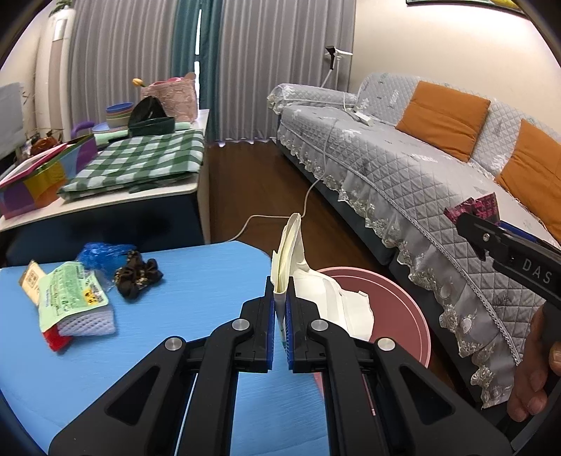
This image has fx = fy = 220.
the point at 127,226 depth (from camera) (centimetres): 26
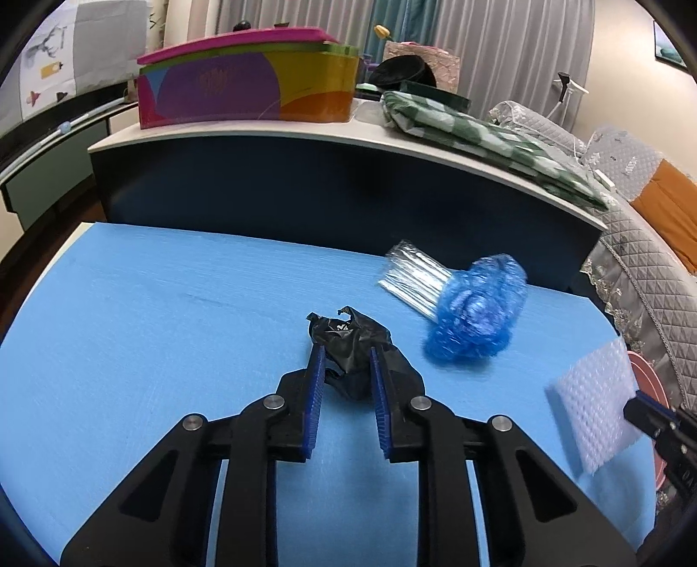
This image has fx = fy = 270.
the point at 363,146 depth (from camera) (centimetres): 18
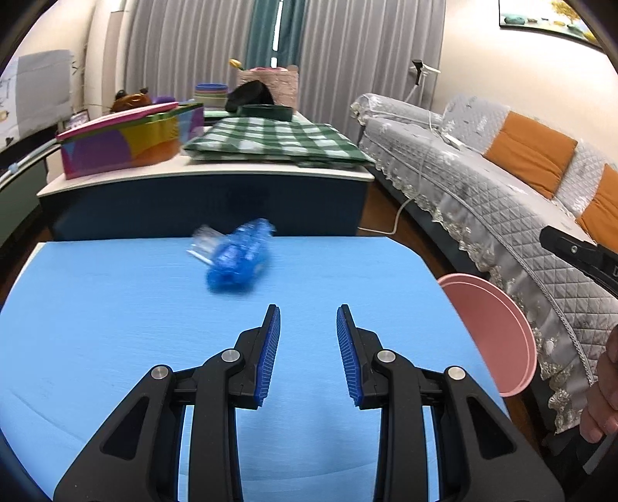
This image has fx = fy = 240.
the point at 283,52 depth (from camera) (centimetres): 144
